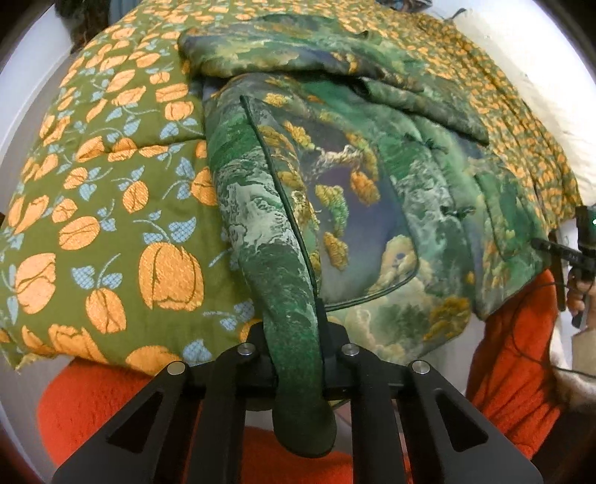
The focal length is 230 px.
distance from the padded green jacket at (354, 194) to the olive quilt at (111, 194)? Roughly is fine.
Answer:
8 inches.
Tell me whether the padded green jacket at (354, 194) is closer to the camera than pixel (262, 118). True or false?
Answer:
False.
Judging from the image, how far is pixel (236, 172) from pixel (304, 177)? Roughly is fine.
Answer:
2 inches.
Tell me how far into the scene the olive quilt at (111, 194) sits, measured from the camera. Roughly is fine.
Answer:
6 inches.
Where along the depth axis is pixel (268, 129), counting from the camera? Roughly is fine.
Answer:
5 inches.
Depth reading at pixel (322, 86)? Roughly is fine.
Answer:
8 inches.
